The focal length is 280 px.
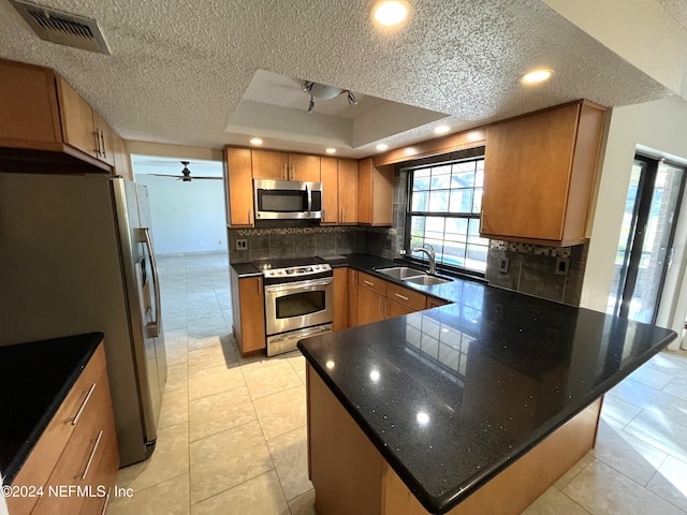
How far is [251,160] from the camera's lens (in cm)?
293

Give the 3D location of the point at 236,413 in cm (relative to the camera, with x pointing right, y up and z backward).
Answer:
(-81, -118, -216)

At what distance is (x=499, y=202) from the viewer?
2049 millimetres

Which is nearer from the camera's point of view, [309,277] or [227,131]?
[227,131]

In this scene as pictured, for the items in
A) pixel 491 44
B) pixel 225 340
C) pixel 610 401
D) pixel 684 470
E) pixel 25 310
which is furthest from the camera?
pixel 225 340

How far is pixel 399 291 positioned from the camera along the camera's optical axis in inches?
101

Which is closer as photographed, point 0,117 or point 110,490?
point 0,117

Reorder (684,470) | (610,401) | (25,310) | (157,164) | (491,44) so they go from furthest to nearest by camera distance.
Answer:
(157,164)
(610,401)
(684,470)
(25,310)
(491,44)

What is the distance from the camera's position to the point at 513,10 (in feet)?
2.96

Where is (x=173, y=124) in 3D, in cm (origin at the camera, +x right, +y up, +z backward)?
(-131, 102, -219)

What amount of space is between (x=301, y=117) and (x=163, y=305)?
12.2ft

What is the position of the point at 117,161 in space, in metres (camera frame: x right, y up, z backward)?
(-1.87, 0.80, -2.35)

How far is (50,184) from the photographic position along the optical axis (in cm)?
134

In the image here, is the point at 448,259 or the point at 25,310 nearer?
the point at 25,310

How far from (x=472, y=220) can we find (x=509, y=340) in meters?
1.63

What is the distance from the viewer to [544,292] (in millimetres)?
2072

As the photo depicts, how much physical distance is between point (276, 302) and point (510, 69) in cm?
251

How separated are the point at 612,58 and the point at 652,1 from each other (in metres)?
0.32

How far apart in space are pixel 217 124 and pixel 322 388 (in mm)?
2043

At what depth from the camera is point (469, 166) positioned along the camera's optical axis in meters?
2.75

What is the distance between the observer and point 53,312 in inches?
55.4

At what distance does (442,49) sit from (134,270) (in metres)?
1.86

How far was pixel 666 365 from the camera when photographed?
8.98 feet
